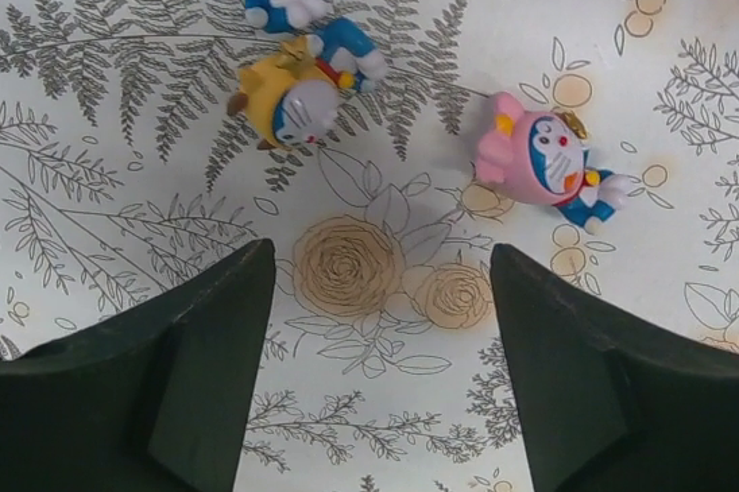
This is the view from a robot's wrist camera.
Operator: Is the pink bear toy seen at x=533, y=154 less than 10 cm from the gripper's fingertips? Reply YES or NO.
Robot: YES.
